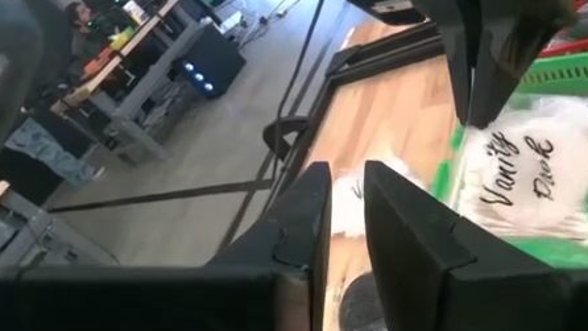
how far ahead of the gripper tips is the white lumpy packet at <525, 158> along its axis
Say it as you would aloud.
ten centimetres
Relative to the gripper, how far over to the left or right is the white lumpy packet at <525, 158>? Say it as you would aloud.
right: ten centimetres
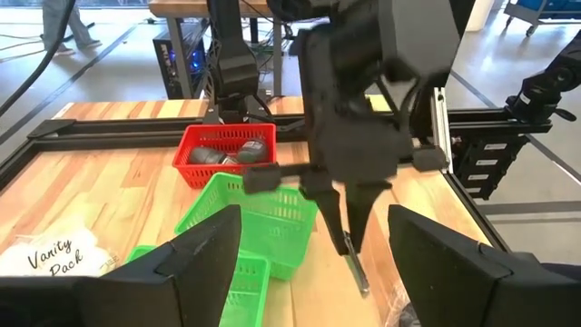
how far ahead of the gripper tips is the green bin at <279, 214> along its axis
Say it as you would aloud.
twenty-eight centimetres
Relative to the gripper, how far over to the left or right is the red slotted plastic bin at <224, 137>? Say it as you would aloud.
left: thirteen centimetres
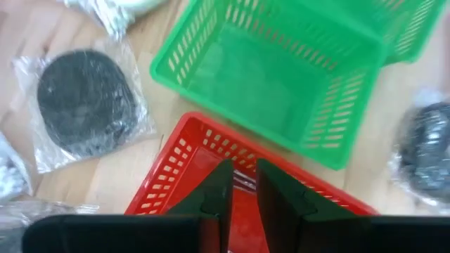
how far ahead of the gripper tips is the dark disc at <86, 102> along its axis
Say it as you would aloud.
nine centimetres
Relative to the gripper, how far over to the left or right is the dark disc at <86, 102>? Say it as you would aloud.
left: thirteen centimetres
